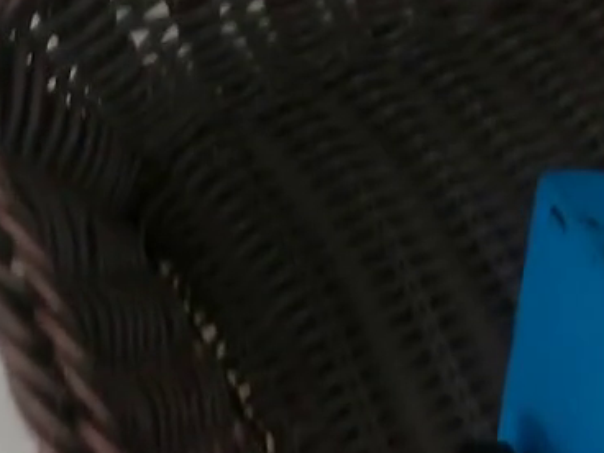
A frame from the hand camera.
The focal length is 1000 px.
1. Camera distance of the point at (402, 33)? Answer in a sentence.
Looking through the camera, the point at (402, 33) is about 26.6 centimeters away.
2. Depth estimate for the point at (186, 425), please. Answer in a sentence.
The range from the camera to the point at (186, 425) is 21.3 centimeters.
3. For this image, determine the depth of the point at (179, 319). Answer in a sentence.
In camera coordinates, the point at (179, 319) has a depth of 23.8 centimeters.
